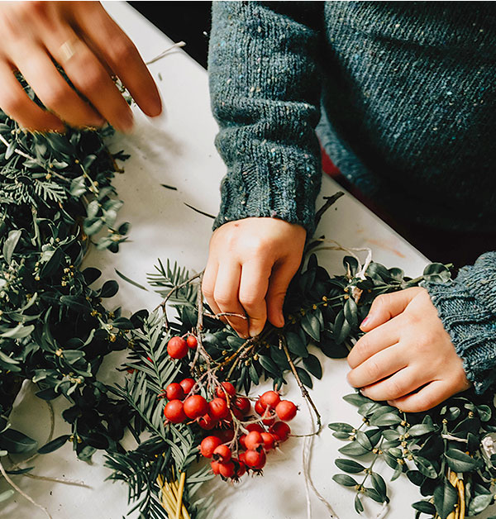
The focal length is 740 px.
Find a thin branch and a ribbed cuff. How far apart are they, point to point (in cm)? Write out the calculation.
Thin branch: pixel (302, 388), depth ≈ 48.1 cm
Ribbed cuff: pixel (272, 188), depth ≈ 51.6 cm
Gap in the image plane ≈ 13.5 cm
Depth gap = 51.6 - 48.1 = 3.5 cm
Distance = sqrt(gap in the image plane^2 + depth gap^2) = sqrt(13.5^2 + 3.5^2) = 13.9 cm
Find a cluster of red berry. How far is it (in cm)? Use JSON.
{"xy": [228, 420], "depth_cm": 47.5}
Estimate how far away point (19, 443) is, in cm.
47.1
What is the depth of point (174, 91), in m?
0.586
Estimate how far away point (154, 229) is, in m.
0.543
